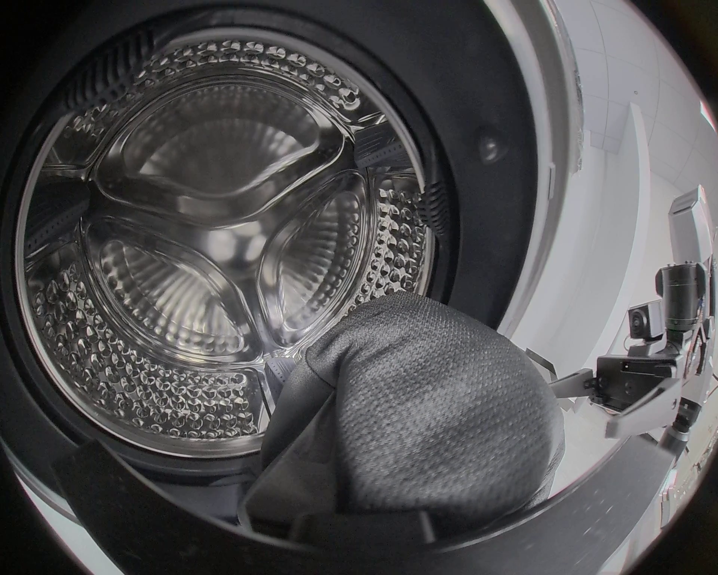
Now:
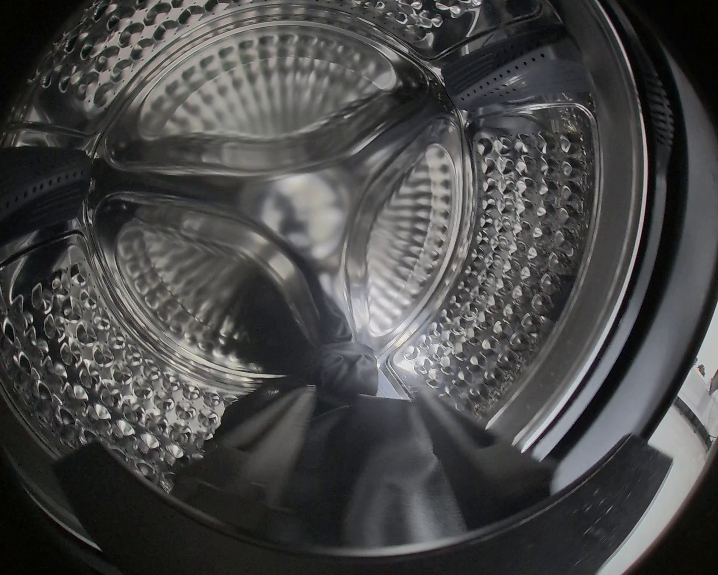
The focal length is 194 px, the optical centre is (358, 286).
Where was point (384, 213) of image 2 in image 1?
[294, 245]
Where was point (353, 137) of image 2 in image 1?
[271, 195]
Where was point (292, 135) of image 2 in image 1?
[228, 194]
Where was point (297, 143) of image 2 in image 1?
[231, 200]
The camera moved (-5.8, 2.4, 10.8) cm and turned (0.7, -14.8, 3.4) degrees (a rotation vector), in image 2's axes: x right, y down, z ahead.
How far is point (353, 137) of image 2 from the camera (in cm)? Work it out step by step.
In image 1: (271, 195)
Lens distortion: too large to triangulate
Estimated depth ≈ 16.0 cm
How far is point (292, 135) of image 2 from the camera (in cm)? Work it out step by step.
In image 1: (228, 194)
Lens distortion: too large to triangulate
Estimated depth ≈ 13.8 cm
